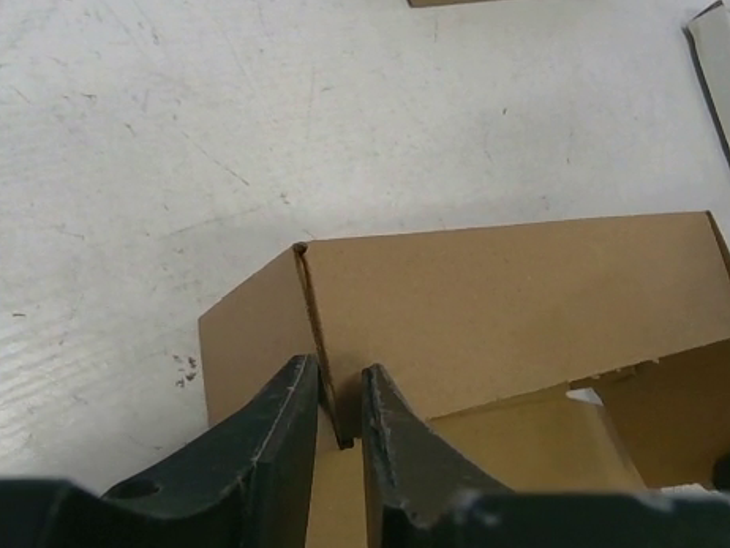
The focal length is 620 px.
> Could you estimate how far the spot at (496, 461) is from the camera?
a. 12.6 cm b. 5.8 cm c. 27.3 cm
c
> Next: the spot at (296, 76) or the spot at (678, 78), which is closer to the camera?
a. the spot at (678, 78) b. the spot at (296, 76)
b
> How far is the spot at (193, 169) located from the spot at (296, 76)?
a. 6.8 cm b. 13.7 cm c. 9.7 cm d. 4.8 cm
a
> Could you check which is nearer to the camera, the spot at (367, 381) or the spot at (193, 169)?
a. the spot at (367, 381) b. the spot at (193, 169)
a
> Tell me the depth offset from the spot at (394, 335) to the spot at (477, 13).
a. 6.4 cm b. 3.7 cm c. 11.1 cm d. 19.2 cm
d
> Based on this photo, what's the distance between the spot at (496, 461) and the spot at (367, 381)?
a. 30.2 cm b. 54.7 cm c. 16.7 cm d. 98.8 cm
c
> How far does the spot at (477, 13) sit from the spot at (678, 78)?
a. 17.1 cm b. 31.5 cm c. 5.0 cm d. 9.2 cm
a
